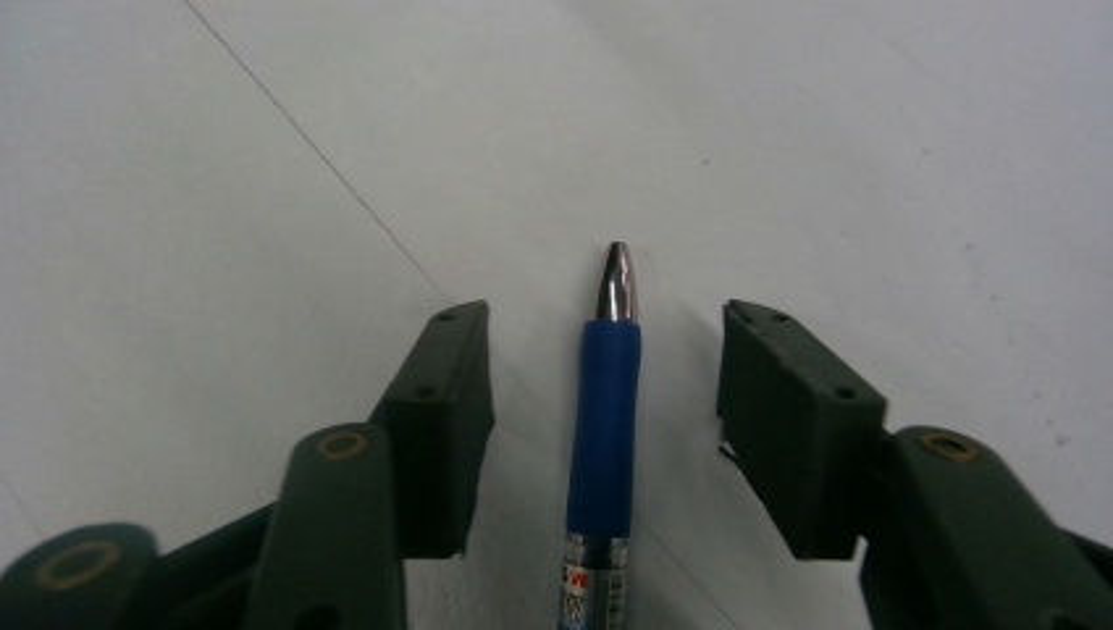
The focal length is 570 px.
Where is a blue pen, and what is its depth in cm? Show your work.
Location: (599, 484)
Opposite edges: (575, 434), (632, 438)
Span in pixels = √((632 − 575)² + (438 − 434)²) = 57 px
Physical span ≈ 1.1 cm
Depth = focal length × physical span / span in pixels = 570 × 1.1 / 57 = 11.0 cm
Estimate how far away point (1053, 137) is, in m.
0.12
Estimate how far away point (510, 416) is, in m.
0.12
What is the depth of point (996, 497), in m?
0.06
